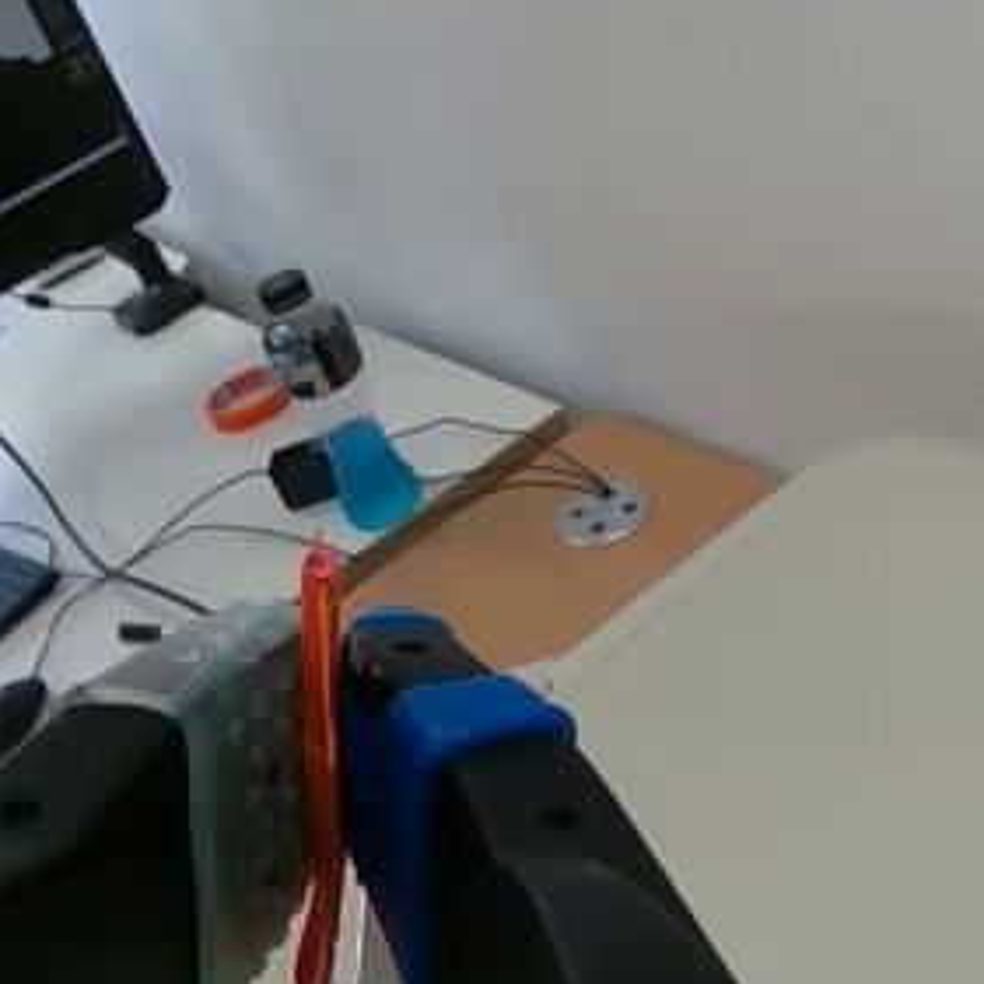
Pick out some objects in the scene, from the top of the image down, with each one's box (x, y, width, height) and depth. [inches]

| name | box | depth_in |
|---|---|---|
| clear plastic bottle | [259, 270, 161, 262] | 41.3 |
| black power adapter | [270, 438, 66, 73] | 47.2 |

